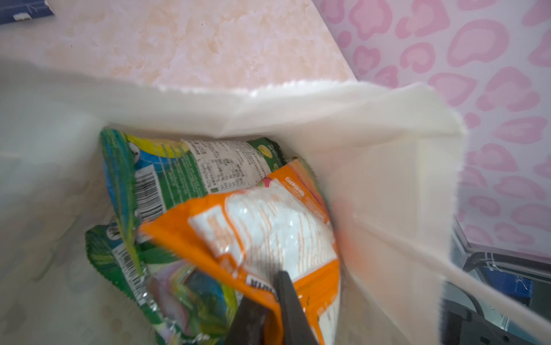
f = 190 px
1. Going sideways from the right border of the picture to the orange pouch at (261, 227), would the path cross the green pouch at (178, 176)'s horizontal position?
no
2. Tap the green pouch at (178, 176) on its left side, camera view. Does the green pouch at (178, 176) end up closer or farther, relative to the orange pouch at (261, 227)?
closer
